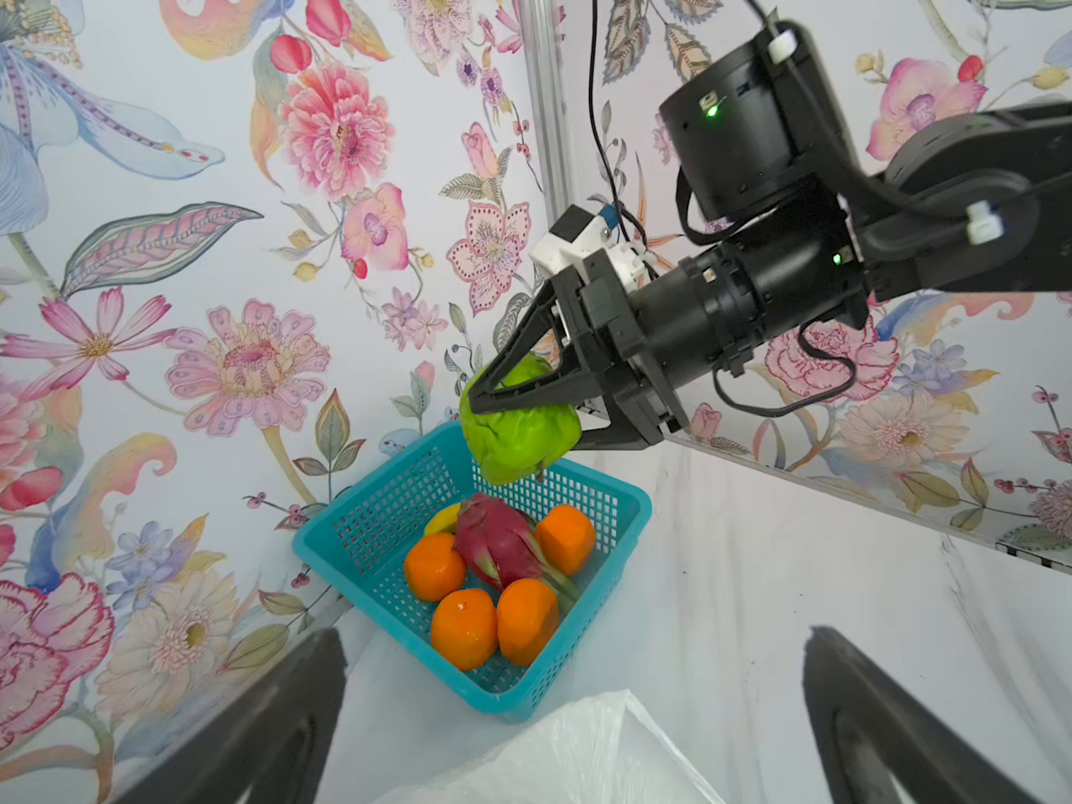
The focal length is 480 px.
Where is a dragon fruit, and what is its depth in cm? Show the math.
Position in the image: (493, 541)
Endpoints: (481, 580), (535, 539)
Size in the image = sqrt((535 - 481)^2 + (580 - 539)^2) = 68 px
Physical size ≈ 7.2 cm
Depth = focal length * physical size / size in the image = 480 * 7.2 / 68 = 50.8 cm
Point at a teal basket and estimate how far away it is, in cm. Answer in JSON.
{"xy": [361, 534], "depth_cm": 61.2}
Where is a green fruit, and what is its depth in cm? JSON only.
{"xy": [517, 440], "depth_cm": 26.2}
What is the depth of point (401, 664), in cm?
52.0
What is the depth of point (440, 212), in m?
0.640
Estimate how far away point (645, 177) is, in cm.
68.7
